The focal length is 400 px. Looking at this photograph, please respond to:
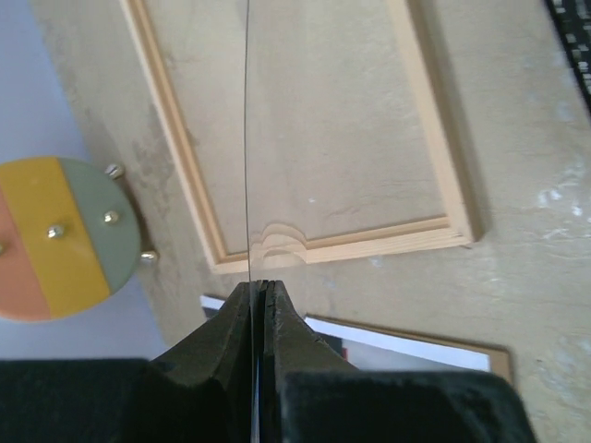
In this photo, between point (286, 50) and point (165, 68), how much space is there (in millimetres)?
202

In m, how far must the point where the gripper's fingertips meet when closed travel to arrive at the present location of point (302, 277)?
0.283

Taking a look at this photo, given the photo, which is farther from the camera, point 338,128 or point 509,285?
point 338,128

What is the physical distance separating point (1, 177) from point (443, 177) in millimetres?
550

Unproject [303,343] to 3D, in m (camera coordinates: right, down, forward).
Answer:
(0.002, 0.027, 0.087)

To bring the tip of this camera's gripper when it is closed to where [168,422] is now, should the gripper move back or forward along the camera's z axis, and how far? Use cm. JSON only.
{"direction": "back", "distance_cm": 10.8}

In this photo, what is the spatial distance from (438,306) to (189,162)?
33.9cm

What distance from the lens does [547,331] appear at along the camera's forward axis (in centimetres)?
28.2

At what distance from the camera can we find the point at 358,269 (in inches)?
14.80

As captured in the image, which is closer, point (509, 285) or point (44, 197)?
point (509, 285)

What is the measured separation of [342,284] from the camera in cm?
39.5

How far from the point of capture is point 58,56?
693 mm

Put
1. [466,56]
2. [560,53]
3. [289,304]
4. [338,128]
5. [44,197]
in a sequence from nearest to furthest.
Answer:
[289,304], [560,53], [466,56], [338,128], [44,197]

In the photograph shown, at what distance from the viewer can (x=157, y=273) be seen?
0.661m

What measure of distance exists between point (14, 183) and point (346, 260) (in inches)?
18.08

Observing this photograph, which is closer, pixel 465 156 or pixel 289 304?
pixel 289 304

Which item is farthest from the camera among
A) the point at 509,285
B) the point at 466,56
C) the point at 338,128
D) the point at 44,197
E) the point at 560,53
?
the point at 44,197

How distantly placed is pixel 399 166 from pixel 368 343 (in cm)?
17.5

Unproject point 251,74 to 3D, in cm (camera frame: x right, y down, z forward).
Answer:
(-4.4, -14.8, 40.0)

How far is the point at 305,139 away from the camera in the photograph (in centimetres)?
37.7

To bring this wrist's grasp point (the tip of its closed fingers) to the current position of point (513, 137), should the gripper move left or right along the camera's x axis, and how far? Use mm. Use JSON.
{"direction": "right", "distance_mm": 155}

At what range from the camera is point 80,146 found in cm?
73.9

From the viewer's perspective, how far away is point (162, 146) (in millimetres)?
545

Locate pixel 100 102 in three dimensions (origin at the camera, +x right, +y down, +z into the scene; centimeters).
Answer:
(-31.8, -19.3, 63.4)

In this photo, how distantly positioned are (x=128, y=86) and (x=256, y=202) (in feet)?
0.932

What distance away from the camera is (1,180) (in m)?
0.513

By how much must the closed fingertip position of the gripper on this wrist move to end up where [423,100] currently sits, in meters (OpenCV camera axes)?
(0.103, -0.112, 0.136)
